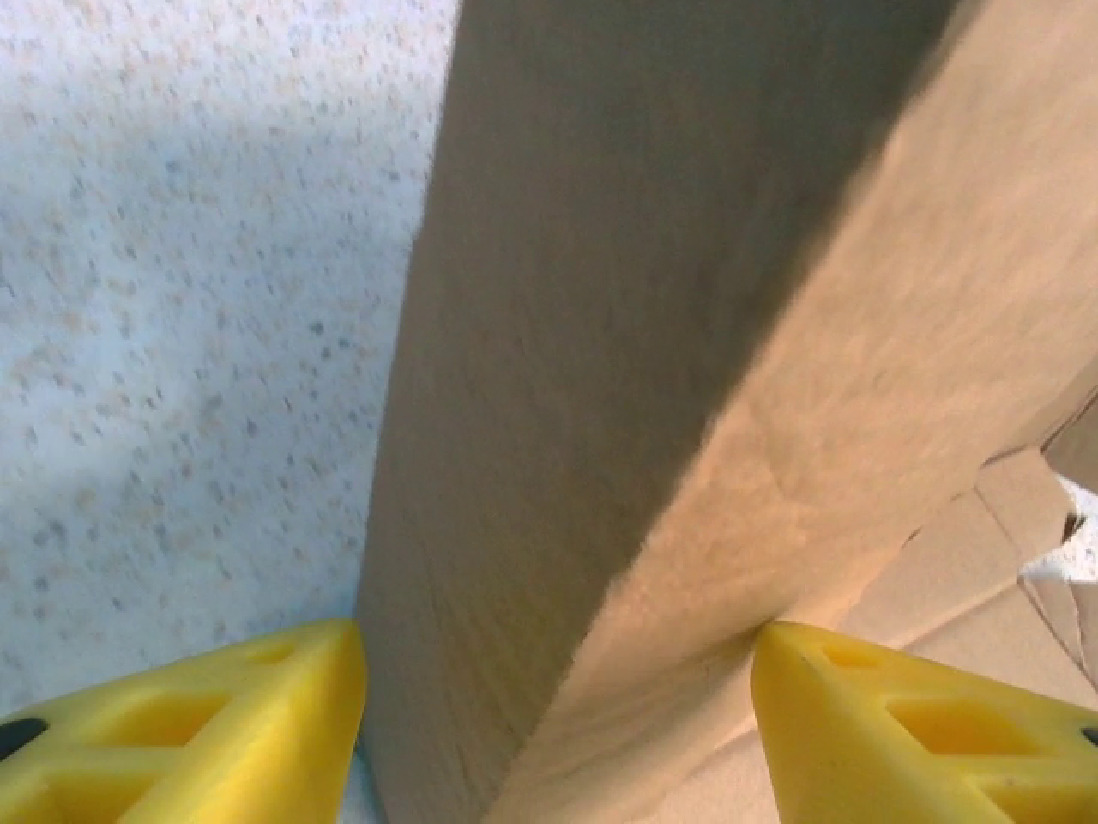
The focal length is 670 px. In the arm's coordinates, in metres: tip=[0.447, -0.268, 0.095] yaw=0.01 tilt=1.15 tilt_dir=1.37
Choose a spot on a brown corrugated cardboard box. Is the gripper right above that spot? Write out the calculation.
Brown corrugated cardboard box: at (752, 273)
Going straight down, the gripper lands at: (558, 656)
Offset right in the image ≈ -0.019 m (measured parallel to the ground, though from here the point appears right of the landing spot)
Offset up in the image ≈ 0.002 m
Image right, in the arm's axes = (cos(yaw), sin(yaw)) = (cos(0.01), sin(0.01)) = (1.000, 0.010)
Image up, in the arm's axes = (-sin(yaw), cos(yaw)) = (-0.010, 1.000)
Move = offset right × image right + offset up × image up = -0.019 × (1.000, 0.010) + 0.002 × (-0.010, 1.000) = (-0.019, 0.002) m
New position = tip + move = (0.447, -0.268) + (-0.019, 0.002) = (0.428, -0.266) m
Length of the move = √((-0.019)² + 0.002²) = 0.019 m
Lined up (within 0.02 m)? 0.019 < 0.02, so yes
